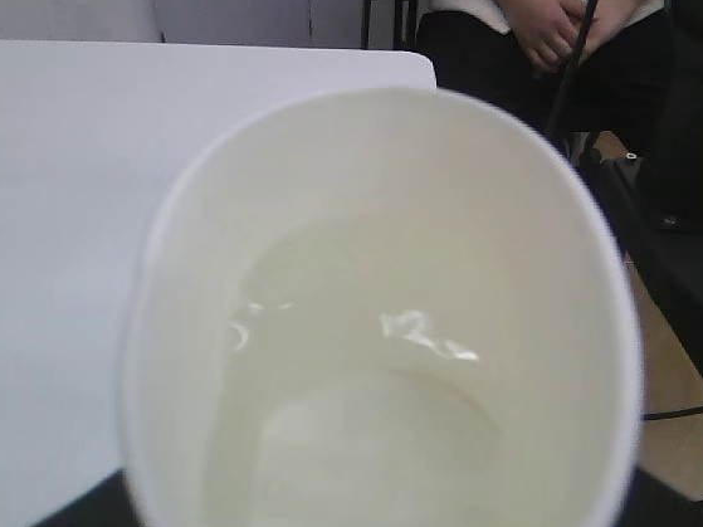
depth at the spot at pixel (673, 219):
34.6 cm
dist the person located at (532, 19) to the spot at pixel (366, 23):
26.9 cm
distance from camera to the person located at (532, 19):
94.8 cm
